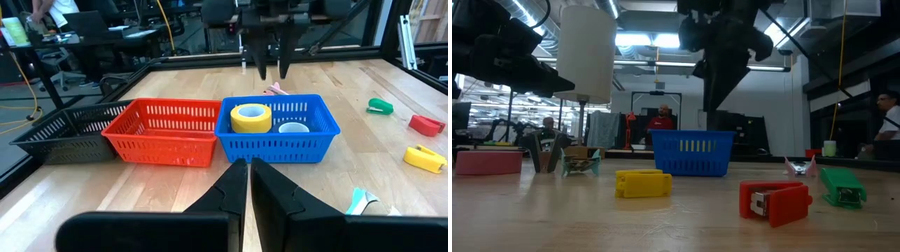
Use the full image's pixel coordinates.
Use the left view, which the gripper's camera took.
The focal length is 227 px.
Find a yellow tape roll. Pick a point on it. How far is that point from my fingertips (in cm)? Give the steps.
Where the fingertips would meet: at (247, 168), depth ≈ 11.0 cm
Yellow tape roll: at (251, 118), depth ≈ 32.6 cm
Ahead = object depth - fingertip depth = 32.6 - 11.0 = 21.6 cm
Right of the fingertips ≈ 2.7 cm
Down from the fingertips ≈ -3.3 cm
Distance = sqrt(ahead^2 + right^2 + down^2) = sqrt(21.6^2 + 2.7^2 + (-3.3)^2) = 22.0 cm
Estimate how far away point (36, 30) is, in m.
2.10
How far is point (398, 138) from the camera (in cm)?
34.0
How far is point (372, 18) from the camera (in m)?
2.88
